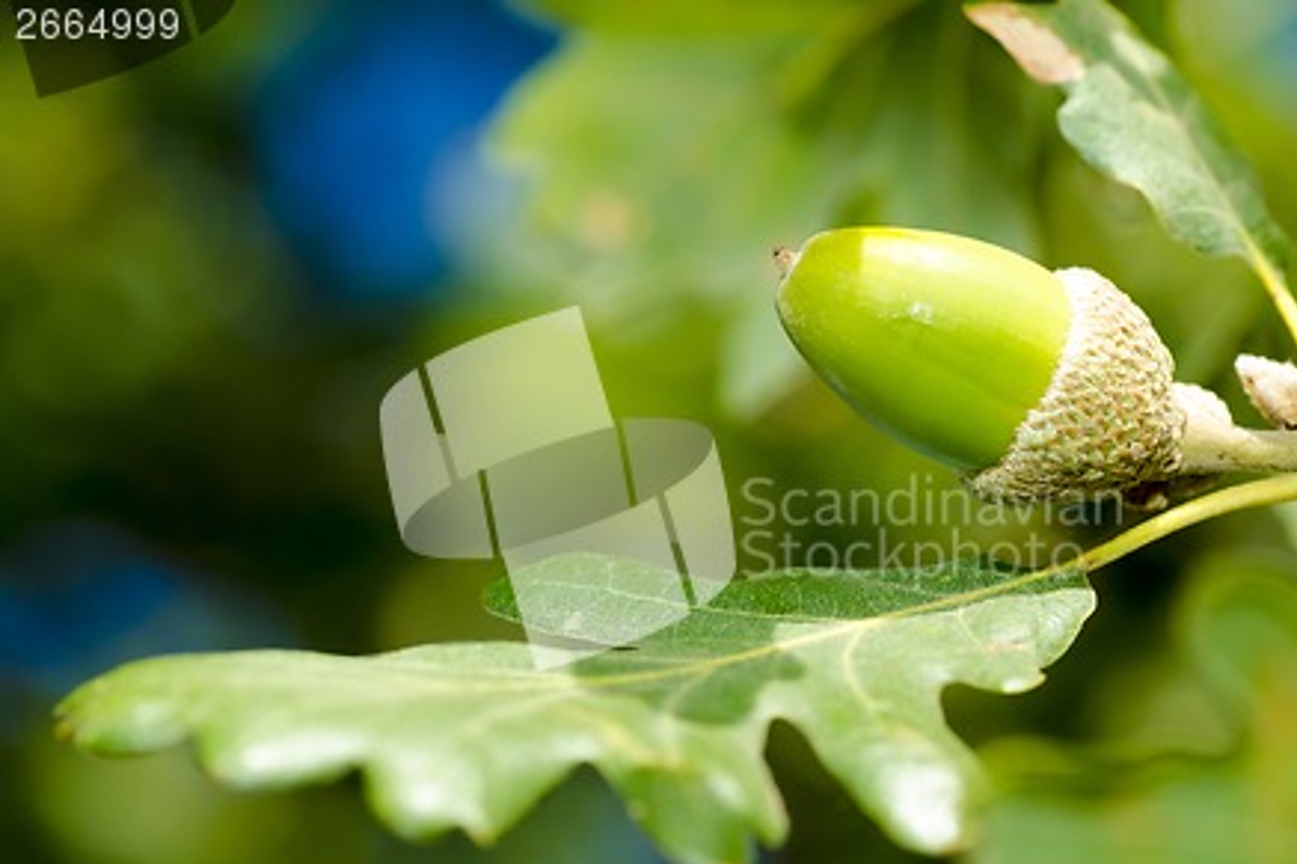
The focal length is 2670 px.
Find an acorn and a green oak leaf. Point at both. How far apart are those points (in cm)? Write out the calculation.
Acorn: pixel (989, 360), depth ≈ 17.3 cm
Green oak leaf: pixel (630, 708), depth ≈ 15.9 cm
Gap across the image ≈ 3.1 cm
Depth gap = 17.3 - 15.9 = 1.4 cm
Straight-line distance = sqrt(gap across the image^2 + depth gap^2) = sqrt(3.1^2 + 1.4^2) = 3.4 cm
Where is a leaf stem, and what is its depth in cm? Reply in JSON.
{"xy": [1212, 512], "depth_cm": 17.6}
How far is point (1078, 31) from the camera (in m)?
0.205
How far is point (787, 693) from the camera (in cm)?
16.7
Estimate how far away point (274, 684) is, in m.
0.154
